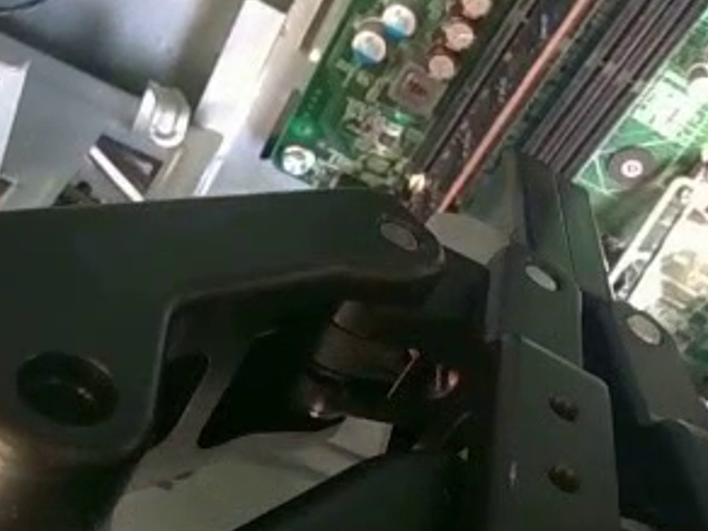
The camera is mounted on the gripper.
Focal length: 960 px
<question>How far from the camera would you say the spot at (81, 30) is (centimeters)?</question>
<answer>Around 25.1 centimeters.</answer>
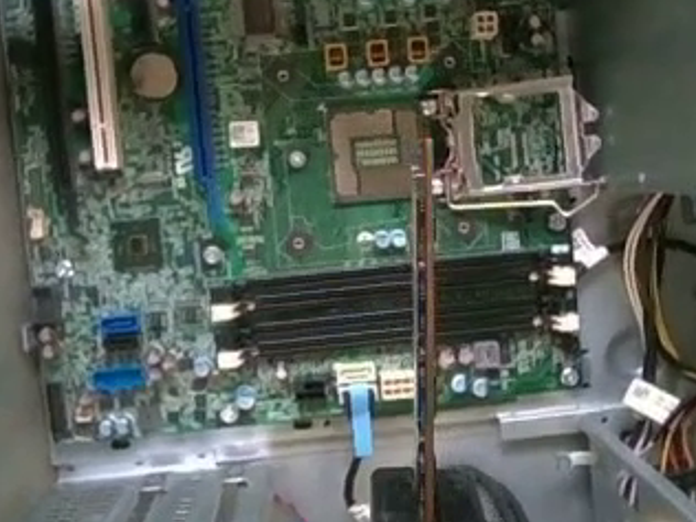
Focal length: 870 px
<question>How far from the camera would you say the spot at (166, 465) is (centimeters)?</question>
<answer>Around 40.9 centimeters.</answer>
